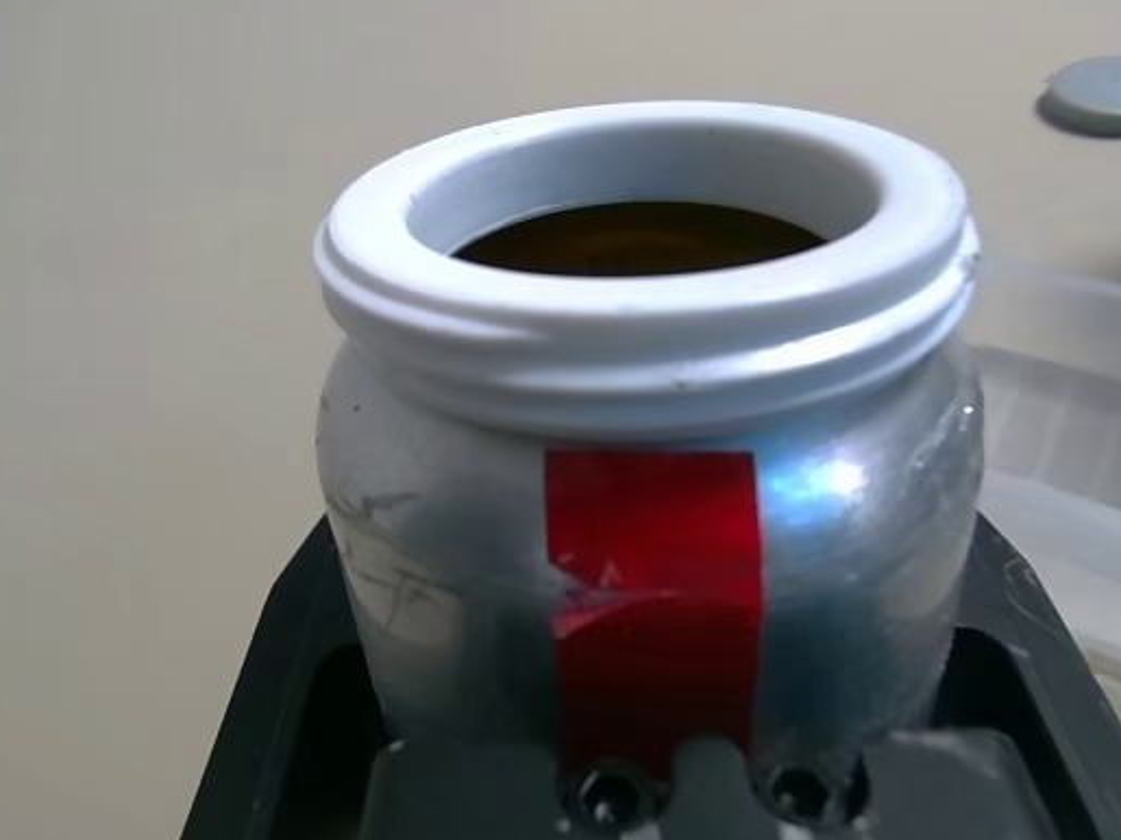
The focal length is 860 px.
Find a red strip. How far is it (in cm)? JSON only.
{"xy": [656, 532], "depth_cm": 6.0}
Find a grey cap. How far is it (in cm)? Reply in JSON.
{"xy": [1119, 96], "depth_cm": 32.5}
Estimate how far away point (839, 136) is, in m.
0.08
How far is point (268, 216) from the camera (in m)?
0.37
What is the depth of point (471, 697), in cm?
6.9
